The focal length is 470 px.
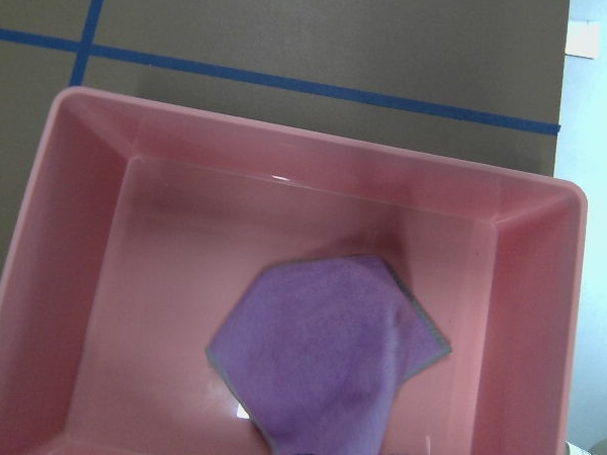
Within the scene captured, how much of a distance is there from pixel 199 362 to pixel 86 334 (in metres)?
0.09

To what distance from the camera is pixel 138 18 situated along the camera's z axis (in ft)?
1.30

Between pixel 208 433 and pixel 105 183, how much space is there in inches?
7.86

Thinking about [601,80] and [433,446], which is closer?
[433,446]

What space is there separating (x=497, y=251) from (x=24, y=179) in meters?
0.38

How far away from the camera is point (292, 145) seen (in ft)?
0.98

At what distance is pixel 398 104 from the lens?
38.8cm

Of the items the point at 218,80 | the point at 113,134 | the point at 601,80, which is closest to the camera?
the point at 113,134

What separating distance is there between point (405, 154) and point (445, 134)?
0.411 ft

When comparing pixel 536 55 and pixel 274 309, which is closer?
pixel 274 309

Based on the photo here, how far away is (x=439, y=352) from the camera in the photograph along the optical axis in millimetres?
357

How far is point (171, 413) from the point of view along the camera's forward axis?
34.9cm

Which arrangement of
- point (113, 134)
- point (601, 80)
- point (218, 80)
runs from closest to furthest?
1. point (113, 134)
2. point (218, 80)
3. point (601, 80)

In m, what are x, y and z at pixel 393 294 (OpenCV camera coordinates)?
(0.069, 0.051, 0.356)

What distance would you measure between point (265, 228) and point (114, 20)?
0.718ft

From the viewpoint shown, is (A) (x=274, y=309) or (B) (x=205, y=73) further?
(B) (x=205, y=73)

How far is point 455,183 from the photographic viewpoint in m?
0.31

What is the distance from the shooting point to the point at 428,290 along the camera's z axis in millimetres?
365

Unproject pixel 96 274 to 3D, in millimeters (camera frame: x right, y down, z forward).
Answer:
(-157, 36, 358)

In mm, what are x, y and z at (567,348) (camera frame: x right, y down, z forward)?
(154, 71, 269)

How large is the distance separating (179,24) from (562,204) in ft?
1.08

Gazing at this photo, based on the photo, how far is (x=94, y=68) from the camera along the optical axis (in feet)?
1.28

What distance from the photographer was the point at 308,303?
0.35 meters
